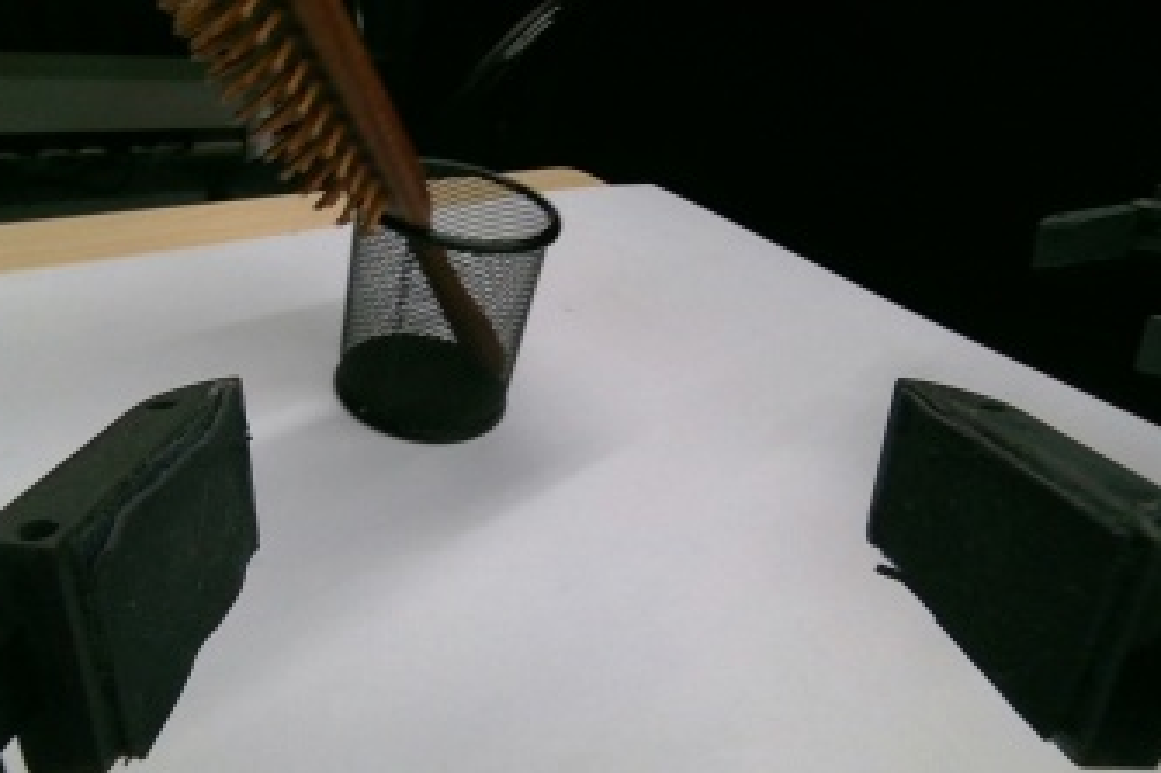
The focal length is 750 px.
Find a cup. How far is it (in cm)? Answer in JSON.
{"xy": [441, 279], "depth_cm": 28.8}
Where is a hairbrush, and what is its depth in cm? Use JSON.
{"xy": [278, 46], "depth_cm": 21.3}
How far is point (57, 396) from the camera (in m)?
0.308
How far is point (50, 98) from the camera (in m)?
1.483
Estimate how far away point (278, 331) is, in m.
0.383
